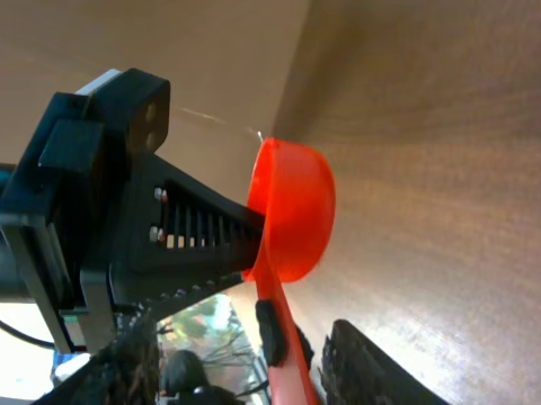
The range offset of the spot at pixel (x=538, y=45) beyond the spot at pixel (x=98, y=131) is 16 centimeters.
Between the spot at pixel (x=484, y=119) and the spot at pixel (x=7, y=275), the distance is 34 centimeters.
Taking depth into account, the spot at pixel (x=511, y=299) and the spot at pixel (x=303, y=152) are 20 centimeters apart.
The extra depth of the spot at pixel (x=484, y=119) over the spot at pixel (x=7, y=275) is 19 centimeters.
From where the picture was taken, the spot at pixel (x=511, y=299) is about 25 centimeters away.
